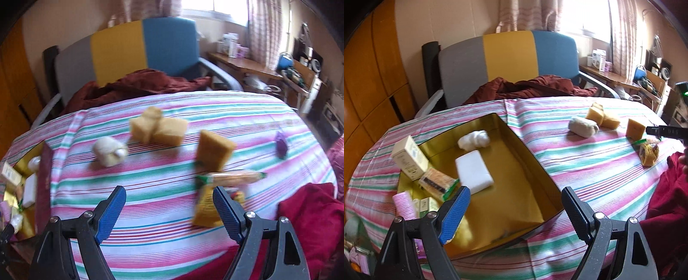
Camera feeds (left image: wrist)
Comparing the beige sock roll @ (109, 153) and the long biscuit packet @ (234, 177), the more distant object is the beige sock roll.
The straight-line distance between point (140, 185) and the single sponge @ (213, 148) is 142 millimeters.
The range from the camera to the single sponge @ (213, 148) is 212 millimeters.
In this image, the depth of point (134, 179) is roughly 236 millimeters.
